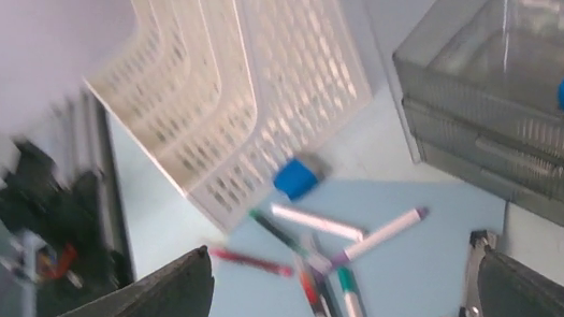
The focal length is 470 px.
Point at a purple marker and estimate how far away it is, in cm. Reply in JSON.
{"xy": [414, 215], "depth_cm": 48.2}
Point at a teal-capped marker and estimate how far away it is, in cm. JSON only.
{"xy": [347, 282], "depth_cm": 46.3}
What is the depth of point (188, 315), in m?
0.12
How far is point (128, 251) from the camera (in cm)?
59.7
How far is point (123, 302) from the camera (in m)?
0.10
